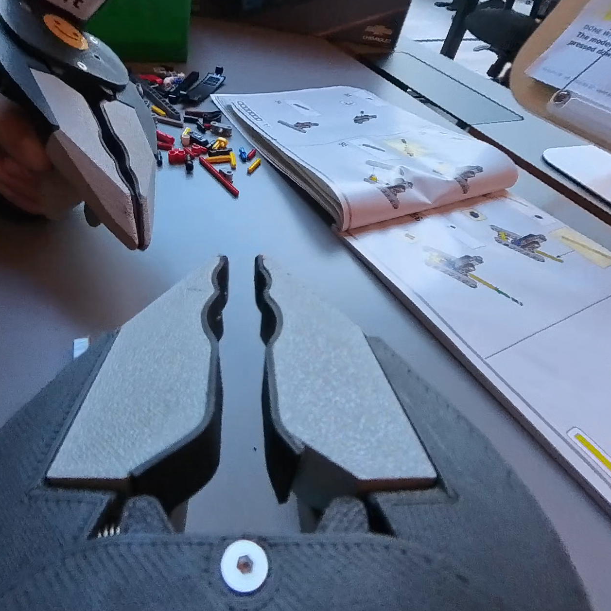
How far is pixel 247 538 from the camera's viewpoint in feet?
0.174

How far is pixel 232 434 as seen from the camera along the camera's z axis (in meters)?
0.187

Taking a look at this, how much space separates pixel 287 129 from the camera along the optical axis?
0.395 meters

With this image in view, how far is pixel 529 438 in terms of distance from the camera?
0.742 feet

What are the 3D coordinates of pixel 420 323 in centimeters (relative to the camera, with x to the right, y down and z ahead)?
(6.9, 1.0, 26.6)

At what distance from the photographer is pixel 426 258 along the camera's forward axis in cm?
30.3

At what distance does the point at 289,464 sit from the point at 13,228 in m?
0.278

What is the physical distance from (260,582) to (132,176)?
0.190m

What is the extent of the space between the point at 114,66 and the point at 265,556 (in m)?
0.276

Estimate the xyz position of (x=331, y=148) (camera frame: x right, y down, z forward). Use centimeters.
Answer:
(1.9, -14.5, 36.6)

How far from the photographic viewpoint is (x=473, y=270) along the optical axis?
0.302 meters

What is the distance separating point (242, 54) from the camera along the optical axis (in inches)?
21.90

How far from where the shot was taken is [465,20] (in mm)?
2187

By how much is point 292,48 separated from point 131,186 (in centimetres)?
55.0

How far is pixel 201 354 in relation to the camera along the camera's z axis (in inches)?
3.43

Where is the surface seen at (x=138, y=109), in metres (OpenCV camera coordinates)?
(-0.105, -0.122, 0.226)
